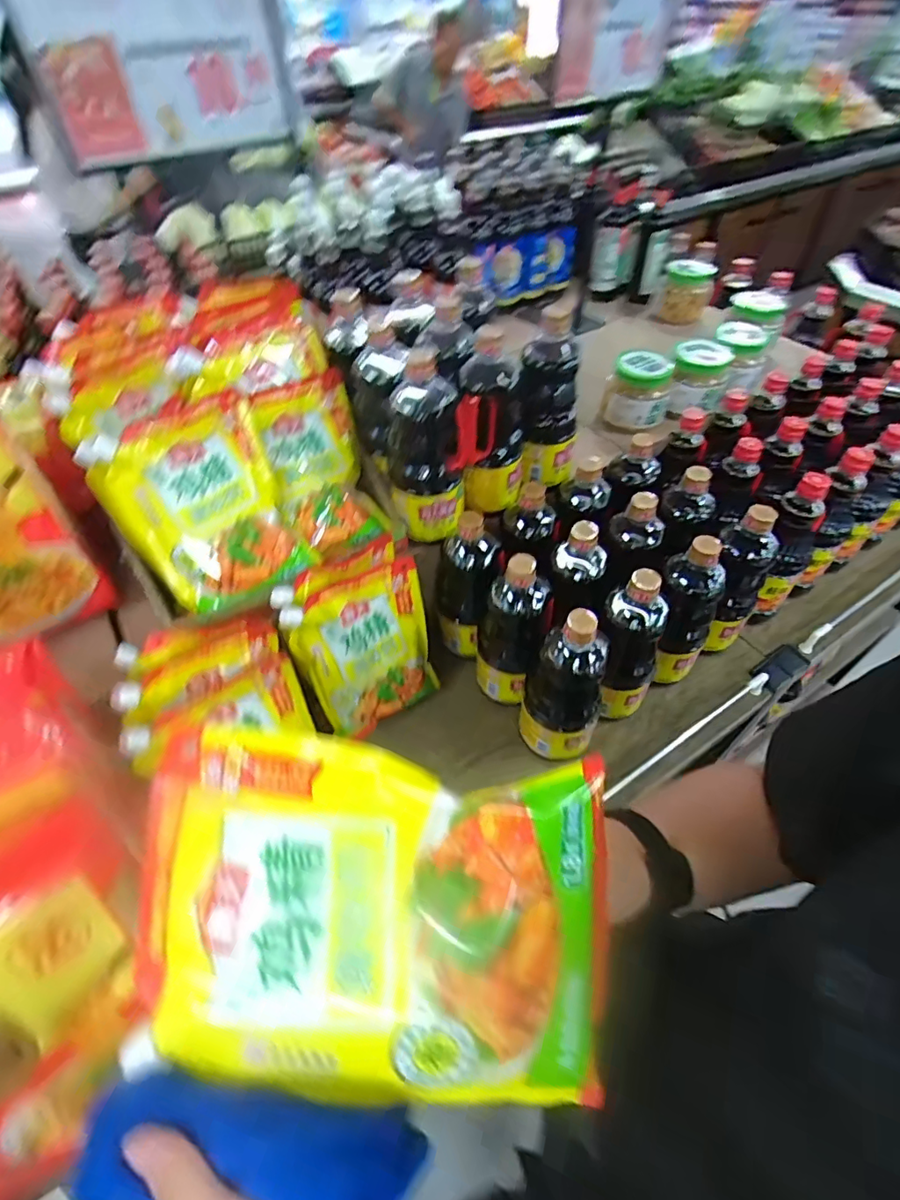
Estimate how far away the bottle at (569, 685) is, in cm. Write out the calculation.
Endpoints: (583, 608), (550, 761)
Actual size ≈ 19.6 cm
Apparent size = sqrt((583 - 550)^2 + (761 - 608)^2) = 157 px
Focal length ≈ 540 px
Distance from the camera = focal length * actual size / apparent size = 540 * 19.6 / 157 = 67.4 cm
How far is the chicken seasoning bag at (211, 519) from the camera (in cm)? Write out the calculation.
Endpoints: (152, 421), (233, 612)
Actual size ≈ 25.3 cm
Apparent size = sqrt((233 - 152)^2 + (612 - 421)^2) = 207 px
Distance from the camera = focal length * actual size / apparent size = 540 * 25.3 / 207 = 66.0 cm
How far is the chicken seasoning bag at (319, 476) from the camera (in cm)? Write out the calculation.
Endpoints: (289, 385), (345, 550)
Actual size ≈ 23.2 cm
Apparent size = sqrt((345 - 289)^2 + (550 - 385)^2) = 174 px
Distance from the camera = focal length * actual size / apparent size = 540 * 23.2 / 174 = 72.0 cm
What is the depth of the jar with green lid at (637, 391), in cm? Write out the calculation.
Endpoints: (637, 349), (637, 432)
Actual size ≈ 14.0 cm
Apparent size = 432 - 349 = 83 px
Distance from the camera = focal length * actual size / apparent size = 540 * 14.0 / 83 = 91.1 cm
